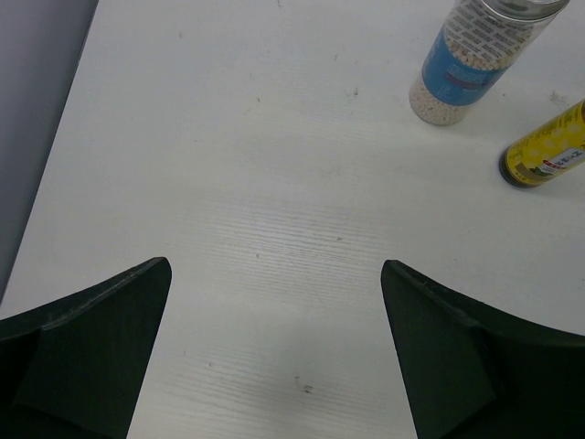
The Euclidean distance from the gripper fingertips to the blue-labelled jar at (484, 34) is 8 in.
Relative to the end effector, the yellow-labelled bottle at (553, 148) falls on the right.
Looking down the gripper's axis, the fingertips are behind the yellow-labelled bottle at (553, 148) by 5 in.
